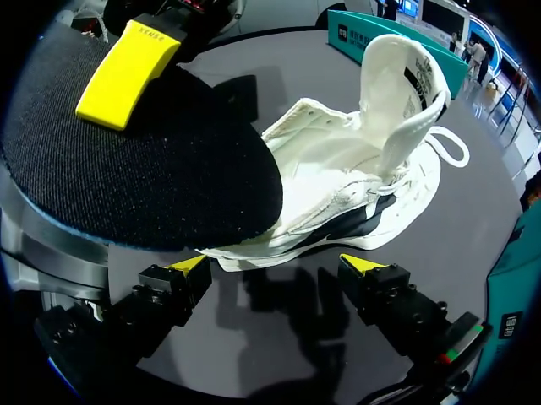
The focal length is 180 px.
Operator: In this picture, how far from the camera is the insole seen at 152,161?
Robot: About 1.8in.
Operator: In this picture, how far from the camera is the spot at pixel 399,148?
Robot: About 2.5in.
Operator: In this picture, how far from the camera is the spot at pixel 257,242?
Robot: About 4.1in.
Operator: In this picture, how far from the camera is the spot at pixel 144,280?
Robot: About 2.4in.
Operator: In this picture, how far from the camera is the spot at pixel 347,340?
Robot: About 5.0in.
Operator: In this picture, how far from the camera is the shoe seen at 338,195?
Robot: About 3.2in.
